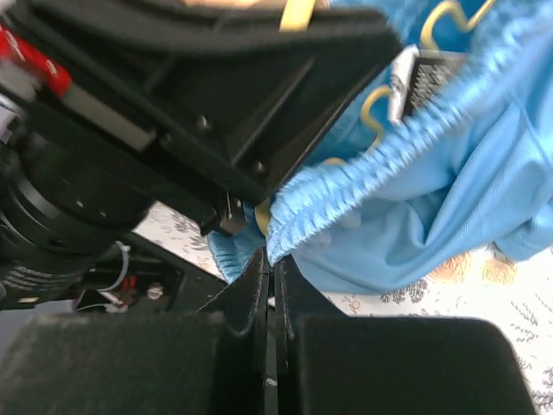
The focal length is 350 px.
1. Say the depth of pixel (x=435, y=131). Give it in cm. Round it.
12 centimeters
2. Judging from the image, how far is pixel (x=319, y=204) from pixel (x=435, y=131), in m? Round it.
0.05 meters
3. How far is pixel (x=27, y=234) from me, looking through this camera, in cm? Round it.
14 centimeters
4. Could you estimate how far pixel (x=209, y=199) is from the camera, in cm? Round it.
13 centimeters
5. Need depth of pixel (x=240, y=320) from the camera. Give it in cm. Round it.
7 centimeters
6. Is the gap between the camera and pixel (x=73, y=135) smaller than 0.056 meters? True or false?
false
